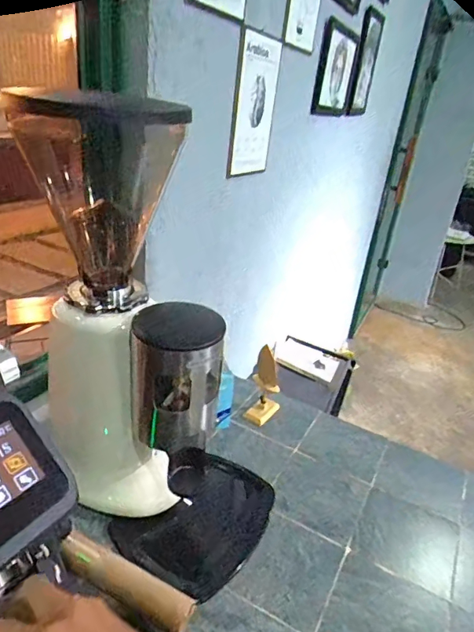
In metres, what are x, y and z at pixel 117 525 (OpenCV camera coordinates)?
(-0.181, 0.318, 0.680)

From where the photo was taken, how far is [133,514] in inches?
27.18

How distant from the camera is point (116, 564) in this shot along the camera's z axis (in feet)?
1.93

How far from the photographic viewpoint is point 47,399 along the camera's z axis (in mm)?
679

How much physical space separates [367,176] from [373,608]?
232.8 centimetres

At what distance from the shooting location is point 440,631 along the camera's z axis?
59.7 centimetres

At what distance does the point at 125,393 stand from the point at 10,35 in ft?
1.81

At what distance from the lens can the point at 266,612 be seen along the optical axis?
59.4 centimetres

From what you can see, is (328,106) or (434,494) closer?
(434,494)

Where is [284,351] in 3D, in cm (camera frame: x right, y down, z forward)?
(17.8, 13.4, 168.8)

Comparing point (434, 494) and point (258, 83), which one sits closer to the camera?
point (434, 494)

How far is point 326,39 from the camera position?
4.257 ft

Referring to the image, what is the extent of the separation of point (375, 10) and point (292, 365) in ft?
4.05

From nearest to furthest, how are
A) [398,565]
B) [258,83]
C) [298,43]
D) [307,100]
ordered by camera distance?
[398,565] < [258,83] < [298,43] < [307,100]

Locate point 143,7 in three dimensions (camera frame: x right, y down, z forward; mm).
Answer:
(-146, -481, 700)

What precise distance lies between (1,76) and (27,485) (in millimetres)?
636

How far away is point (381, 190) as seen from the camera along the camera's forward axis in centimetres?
275.2

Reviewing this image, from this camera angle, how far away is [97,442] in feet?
2.26

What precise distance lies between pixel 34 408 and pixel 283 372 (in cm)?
109.2

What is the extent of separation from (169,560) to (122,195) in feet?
1.98

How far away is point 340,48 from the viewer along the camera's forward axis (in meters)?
1.39

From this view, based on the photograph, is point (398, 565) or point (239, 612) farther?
point (398, 565)

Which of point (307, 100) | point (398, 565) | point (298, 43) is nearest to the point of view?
point (398, 565)
